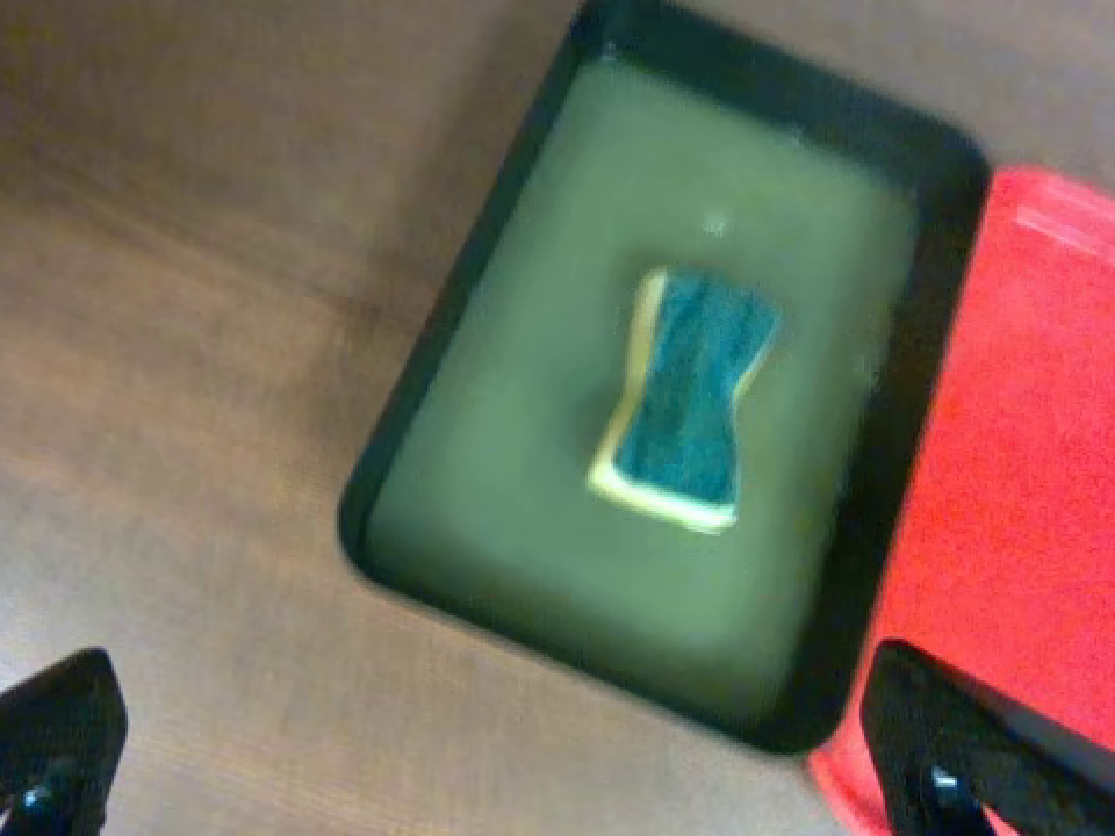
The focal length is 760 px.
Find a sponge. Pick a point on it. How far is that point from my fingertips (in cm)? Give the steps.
Where the fingertips would meet: at (492, 686), depth ≈ 9.5 cm
Sponge: at (707, 323), depth ≈ 29.1 cm
Forward = object depth - fingertip depth = 29.1 - 9.5 = 19.6 cm
Right of the fingertips ≈ 8.1 cm
Down from the fingertips ≈ -7.1 cm
Total distance = sqrt(forward^2 + right^2 + down^2) = sqrt(19.6^2 + 8.1^2 + (-7.1)^2) = 22.4 cm
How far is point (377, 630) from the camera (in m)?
0.277
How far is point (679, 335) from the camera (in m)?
0.290
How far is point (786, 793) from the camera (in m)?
0.278
